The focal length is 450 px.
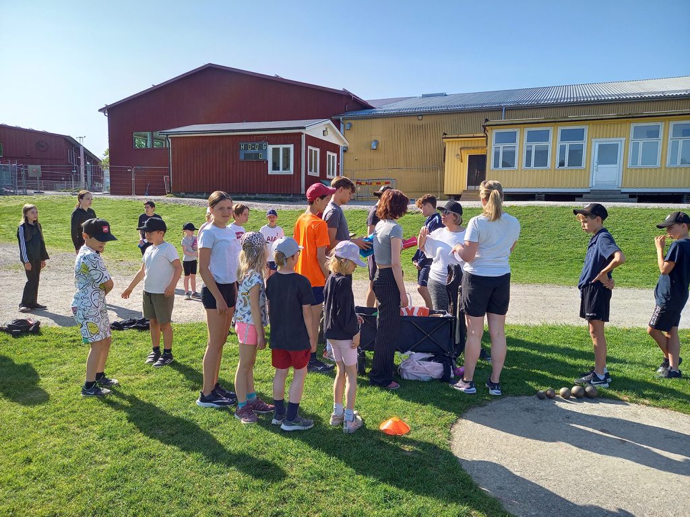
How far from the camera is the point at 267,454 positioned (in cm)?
358

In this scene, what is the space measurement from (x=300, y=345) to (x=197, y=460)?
3.86 feet

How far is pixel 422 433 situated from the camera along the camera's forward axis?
395 centimetres

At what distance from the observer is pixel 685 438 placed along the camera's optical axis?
12.8ft

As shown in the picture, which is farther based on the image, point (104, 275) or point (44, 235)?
point (44, 235)

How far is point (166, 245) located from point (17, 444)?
2574 millimetres

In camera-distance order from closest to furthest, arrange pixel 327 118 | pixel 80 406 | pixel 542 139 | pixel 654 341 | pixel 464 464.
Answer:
1. pixel 464 464
2. pixel 80 406
3. pixel 654 341
4. pixel 542 139
5. pixel 327 118

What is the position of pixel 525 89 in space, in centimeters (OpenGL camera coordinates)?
(1300, 1218, -3256)

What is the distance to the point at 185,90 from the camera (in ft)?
110

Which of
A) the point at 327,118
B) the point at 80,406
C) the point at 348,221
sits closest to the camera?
the point at 80,406

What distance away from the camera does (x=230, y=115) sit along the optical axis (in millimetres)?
33062

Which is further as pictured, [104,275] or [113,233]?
[113,233]

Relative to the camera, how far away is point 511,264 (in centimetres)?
1344

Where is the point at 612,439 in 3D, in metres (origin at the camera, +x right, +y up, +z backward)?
(2.30, -1.56, -3.88)

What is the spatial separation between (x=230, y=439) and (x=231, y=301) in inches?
51.1

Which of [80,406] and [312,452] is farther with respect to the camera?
[80,406]

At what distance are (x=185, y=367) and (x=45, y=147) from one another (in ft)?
173

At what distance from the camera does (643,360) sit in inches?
228

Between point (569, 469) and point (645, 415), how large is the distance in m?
1.49

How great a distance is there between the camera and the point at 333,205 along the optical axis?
5.33 m

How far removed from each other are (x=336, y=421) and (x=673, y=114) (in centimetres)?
2348

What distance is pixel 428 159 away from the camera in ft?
94.9

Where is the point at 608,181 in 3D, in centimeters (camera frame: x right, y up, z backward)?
(1266, 371, -2172)
